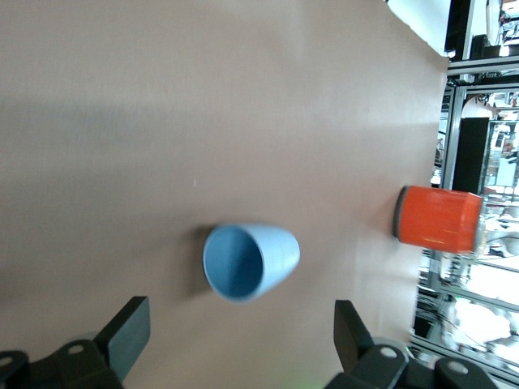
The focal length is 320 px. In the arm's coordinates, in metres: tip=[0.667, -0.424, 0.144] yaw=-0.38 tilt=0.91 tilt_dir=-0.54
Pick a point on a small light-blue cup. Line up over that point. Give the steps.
Small light-blue cup: at (249, 258)
Going straight down, the gripper lands at: (106, 252)
Gap right in the picture: about 0.155 m
Gap up in the picture: about -0.054 m
Picture right, in the arm's axes = (cos(yaw), sin(yaw)) = (cos(-0.38), sin(-0.38)) = (0.929, -0.371)
Picture up, in the arm's axes = (-sin(yaw), cos(yaw)) = (0.371, 0.929)
Move = gap right * picture right + gap up * picture up = 0.155 * (0.929, -0.371) + (-0.054) * (0.371, 0.929) = (0.124, -0.108) m
Goal = tip + move = (0.667, -0.424) + (0.124, -0.108) = (0.791, -0.532) m
Distance to move = sqrt(0.124^2 + (-0.108)^2) = 0.164 m
Lined up already (within 0.02 m)? 0.164 >= 0.02, so no
